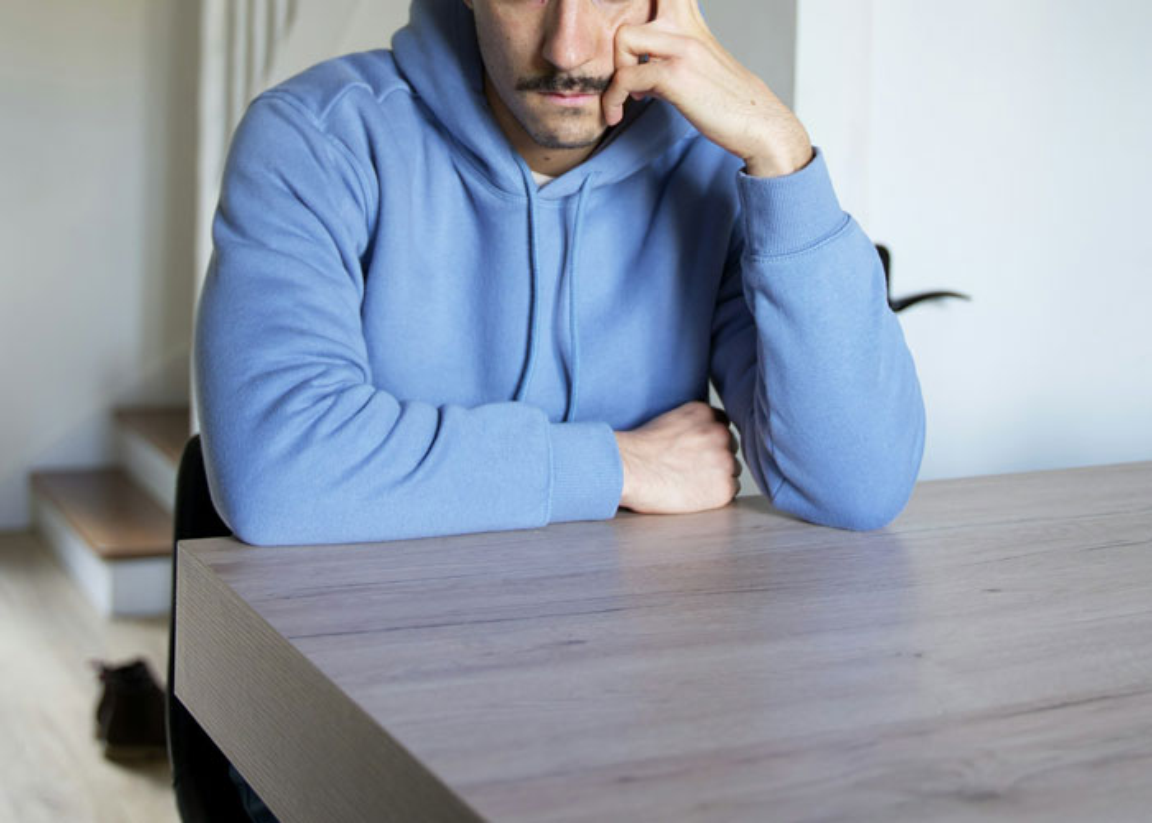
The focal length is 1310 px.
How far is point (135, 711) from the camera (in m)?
2.44
